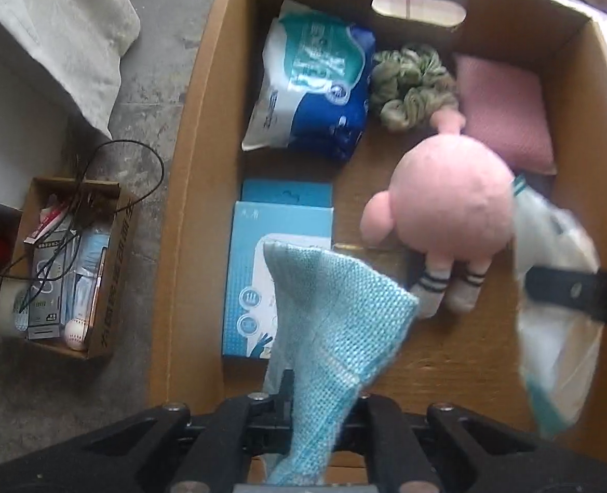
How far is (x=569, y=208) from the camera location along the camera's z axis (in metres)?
0.257

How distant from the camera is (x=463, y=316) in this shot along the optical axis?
0.904 ft

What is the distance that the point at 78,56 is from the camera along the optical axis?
57.2 centimetres

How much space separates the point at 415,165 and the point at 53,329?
0.617 metres

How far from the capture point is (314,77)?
0.257 meters

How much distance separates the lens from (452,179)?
228mm

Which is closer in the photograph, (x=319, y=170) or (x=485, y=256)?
(x=485, y=256)

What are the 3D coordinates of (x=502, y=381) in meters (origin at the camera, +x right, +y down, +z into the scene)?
(0.159, 0.103, 0.266)

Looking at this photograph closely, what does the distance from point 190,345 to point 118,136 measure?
696 millimetres

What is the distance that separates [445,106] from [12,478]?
32.0 cm

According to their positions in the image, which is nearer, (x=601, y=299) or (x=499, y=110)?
(x=601, y=299)

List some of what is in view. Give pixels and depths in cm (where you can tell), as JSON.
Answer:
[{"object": "cardboard box", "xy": [192, 194], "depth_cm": 18.9}, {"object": "blue knitted cloth", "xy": [332, 307]}]

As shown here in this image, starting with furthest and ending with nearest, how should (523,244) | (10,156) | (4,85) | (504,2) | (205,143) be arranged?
1. (10,156)
2. (4,85)
3. (504,2)
4. (205,143)
5. (523,244)

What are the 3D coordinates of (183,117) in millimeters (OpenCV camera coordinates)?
(-62, -68, 188)

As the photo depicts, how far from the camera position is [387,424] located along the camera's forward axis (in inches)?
3.26

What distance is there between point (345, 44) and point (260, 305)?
205 mm

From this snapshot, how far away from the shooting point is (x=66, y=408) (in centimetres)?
63.1

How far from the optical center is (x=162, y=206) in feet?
2.303
